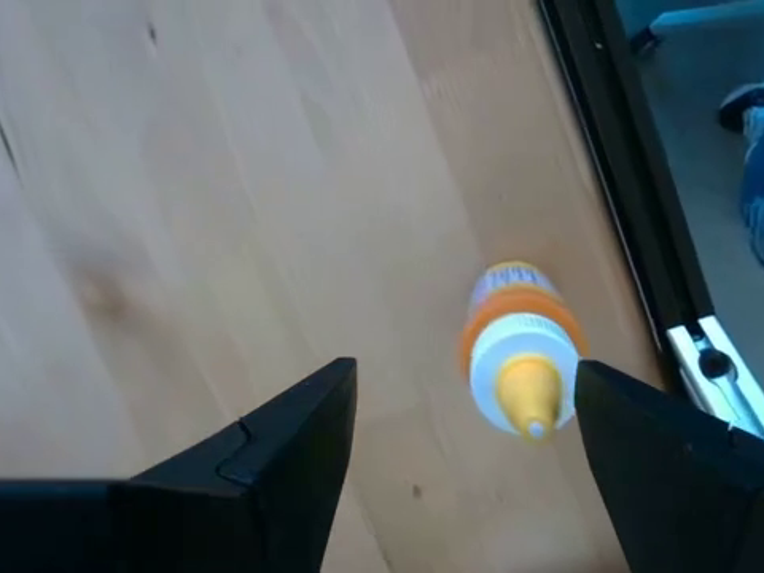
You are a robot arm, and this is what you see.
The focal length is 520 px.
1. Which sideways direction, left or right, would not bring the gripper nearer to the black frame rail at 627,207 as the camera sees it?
left
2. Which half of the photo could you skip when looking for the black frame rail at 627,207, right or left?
left
